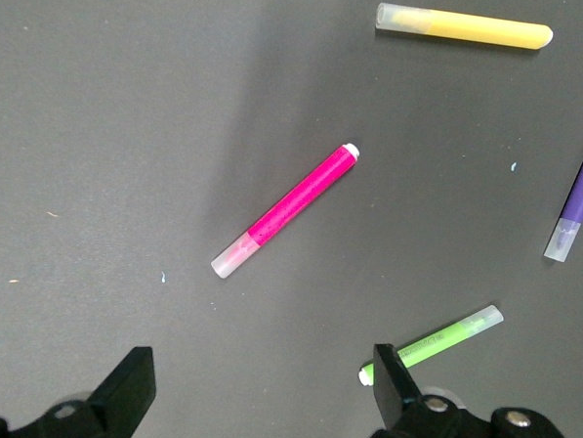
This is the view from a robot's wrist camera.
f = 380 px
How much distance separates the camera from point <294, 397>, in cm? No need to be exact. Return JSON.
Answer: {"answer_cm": 32}
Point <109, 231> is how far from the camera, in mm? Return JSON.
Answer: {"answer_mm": 260}
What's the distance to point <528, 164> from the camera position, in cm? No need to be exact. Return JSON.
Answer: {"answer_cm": 31}
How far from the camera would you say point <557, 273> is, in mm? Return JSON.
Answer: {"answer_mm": 335}
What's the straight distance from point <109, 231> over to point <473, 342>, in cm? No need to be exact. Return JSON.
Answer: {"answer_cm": 32}
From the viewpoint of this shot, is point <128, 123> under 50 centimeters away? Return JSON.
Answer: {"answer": true}
